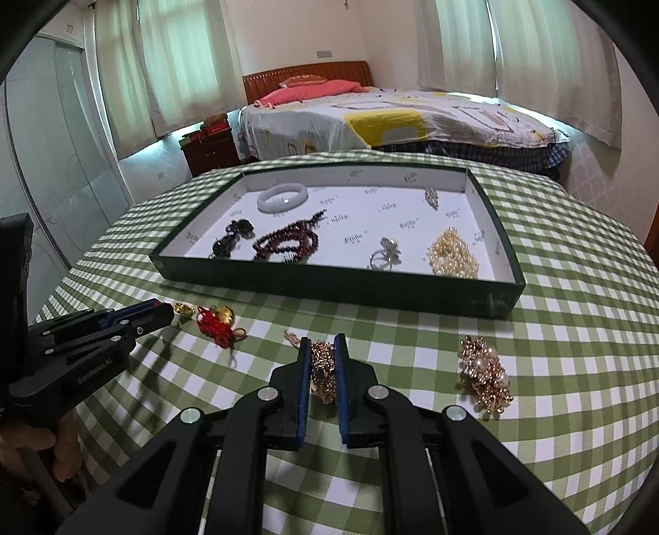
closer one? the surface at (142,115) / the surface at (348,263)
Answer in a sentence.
That would be the surface at (348,263).
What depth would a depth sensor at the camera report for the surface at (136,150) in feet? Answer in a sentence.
The surface at (136,150) sits about 5.3 ft away.
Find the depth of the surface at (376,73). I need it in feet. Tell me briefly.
About 6.4 ft.
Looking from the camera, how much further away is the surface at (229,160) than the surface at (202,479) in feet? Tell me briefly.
About 6.0 ft.
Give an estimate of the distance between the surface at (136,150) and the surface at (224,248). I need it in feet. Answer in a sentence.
My estimate is 7.9 ft.
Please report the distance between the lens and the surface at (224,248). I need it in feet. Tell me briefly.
Depth: 0.8 ft.
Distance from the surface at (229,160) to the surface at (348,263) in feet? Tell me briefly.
About 7.0 ft, straight-line.
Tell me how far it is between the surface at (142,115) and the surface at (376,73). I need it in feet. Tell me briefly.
roughly 7.8 ft
